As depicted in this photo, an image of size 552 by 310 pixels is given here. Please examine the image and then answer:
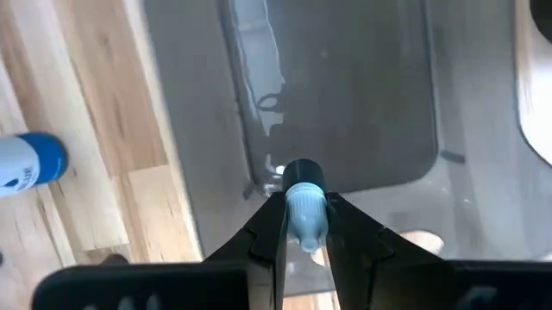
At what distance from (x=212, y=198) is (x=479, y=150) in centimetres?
17.4

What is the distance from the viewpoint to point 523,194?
0.176 m

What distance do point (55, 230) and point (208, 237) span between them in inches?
4.33

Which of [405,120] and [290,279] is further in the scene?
[290,279]

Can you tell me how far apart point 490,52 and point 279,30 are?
125 millimetres

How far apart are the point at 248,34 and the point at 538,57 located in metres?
0.171

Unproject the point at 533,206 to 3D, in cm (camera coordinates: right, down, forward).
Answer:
(16.2, 3.2, 17.8)

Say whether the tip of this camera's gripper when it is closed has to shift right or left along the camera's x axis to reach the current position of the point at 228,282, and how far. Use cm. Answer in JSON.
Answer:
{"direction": "left", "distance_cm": 1.7}

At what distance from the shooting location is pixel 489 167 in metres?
0.175

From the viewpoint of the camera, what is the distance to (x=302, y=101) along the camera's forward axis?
0.174 meters

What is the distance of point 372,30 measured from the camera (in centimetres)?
16.5

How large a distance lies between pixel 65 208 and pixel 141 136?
77mm

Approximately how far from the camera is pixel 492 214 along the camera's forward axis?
0.180m

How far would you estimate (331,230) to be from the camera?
87mm

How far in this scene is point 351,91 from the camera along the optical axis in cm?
17.1

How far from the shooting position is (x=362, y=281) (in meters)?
0.066

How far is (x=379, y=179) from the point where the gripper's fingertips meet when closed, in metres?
0.088

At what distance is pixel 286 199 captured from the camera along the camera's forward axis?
98 millimetres

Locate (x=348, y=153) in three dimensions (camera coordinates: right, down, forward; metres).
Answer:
(0.043, -0.001, 0.178)

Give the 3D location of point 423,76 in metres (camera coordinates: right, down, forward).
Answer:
(0.086, -0.048, 0.168)

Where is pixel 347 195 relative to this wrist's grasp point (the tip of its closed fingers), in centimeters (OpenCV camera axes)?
(3.3, 0.7, 7.3)

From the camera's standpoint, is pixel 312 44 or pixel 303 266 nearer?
pixel 312 44

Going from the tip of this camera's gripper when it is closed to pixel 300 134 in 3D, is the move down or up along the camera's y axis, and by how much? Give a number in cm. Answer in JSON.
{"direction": "up", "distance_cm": 3.2}

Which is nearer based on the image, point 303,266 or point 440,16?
point 440,16

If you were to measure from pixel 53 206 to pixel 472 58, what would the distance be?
28.9 cm
